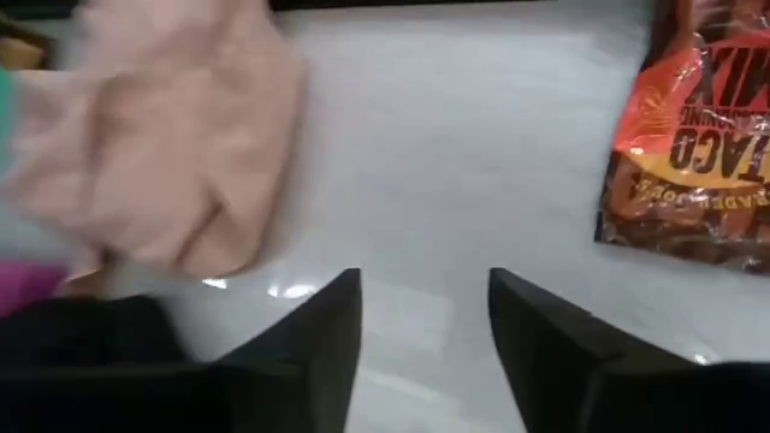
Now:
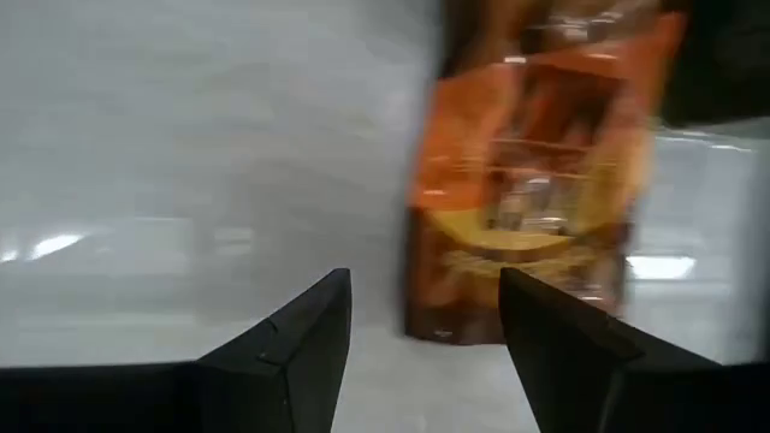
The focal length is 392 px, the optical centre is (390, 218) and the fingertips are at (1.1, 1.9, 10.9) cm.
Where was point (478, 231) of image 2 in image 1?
[668, 169]
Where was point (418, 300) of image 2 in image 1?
[611, 214]
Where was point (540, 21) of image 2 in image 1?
[725, 20]
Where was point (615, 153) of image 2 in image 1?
out of view
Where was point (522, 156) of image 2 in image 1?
[712, 117]
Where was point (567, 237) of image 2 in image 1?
[754, 182]
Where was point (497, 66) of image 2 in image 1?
[688, 55]
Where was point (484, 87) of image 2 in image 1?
[677, 70]
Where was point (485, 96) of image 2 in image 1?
[678, 77]
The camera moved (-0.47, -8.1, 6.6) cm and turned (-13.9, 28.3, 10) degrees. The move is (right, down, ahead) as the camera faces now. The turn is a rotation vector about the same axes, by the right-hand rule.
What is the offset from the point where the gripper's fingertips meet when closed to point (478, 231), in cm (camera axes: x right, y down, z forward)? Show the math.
Same point in image 1: (668, 169)
Lens distortion: small
Corrected for the turn = (668, 169) rotated by (13.9, -28.3, -10) degrees = (429, 57)
Disparity in y = 57 - 231 = -174 px
Pixels from centre = 57 - 218 = -161 px
Depth = (focal length * move down - pixels from centre * move ahead) / disparity = (392 * (-8.1) - (-161) * 6.6) / (-174) = (-3175.2 - (-1062.6)) / (-174) = -2112.6 / (-174) = 12.1 cm
Right of the camera = (x - centre x) * depth / focal length = (478 - 390) * 12.1 / 392 = 2.7 cm
Down from the camera = (y - centre y) * depth / focal length = (231 - 218) * 12.1 / 392 = 0.4 cm
Offset = (right, down, depth) - fingertips = (2.7, 0.4, 12.1) - (1.1, 1.9, 10.9) = (1.6, -1.5, 1.2) cm
Would closing now pinch that exact spot? no
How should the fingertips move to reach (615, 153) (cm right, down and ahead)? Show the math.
Same point in image 1: out of view, so can't triangulate
Depth by eye ≈ 13.0 cm
Right of the camera = (x - centre x) * depth / focal length = (615 - 390) * 13.0 / 392 = 7.5 cm
Down from the camera = (y - centre y) * depth / focal length = (153 - 218) * 13.0 / 392 = -2.2 cm
Offset = (right, down, depth) - fingertips = (7.5, -2.2, 13.0) - (1.1, 1.9, 10.9) = (6.4, -4.1, 2.1) cm
Would closing now pinch that exact spot? no
